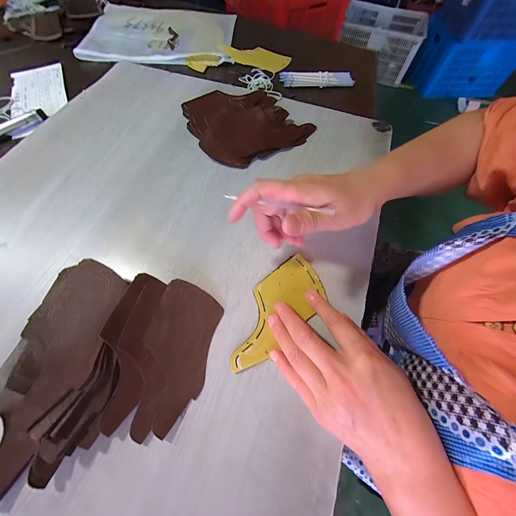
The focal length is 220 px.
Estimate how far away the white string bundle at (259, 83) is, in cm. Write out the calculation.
Edge pixels: (238, 79), (281, 93)
True size ≈ 9.0 cm
Size in the image = sqrt((281 - 238)^2 + (93 - 79)^2) = 45 px
Depth = focal length * true size / size in the image = 220 * 9.0 / 45 = 44.0 cm
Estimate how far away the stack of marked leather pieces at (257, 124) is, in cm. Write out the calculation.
Edge pixels: (187, 127), (316, 127)
True size ≈ 21.3 cm
Size in the image = 316 - 187 = 129 px
Depth = focal length * true size / size in the image = 220 * 21.3 / 129 = 36.3 cm
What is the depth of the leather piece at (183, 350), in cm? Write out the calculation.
Edge pixels: (185, 281), (141, 442)
True size ≈ 17.2 cm
Size in the image = sqrt((185 - 141)^2 + (442 - 281)^2) = 167 px
Depth = focal length * true size / size in the image = 220 * 17.2 / 167 = 22.7 cm
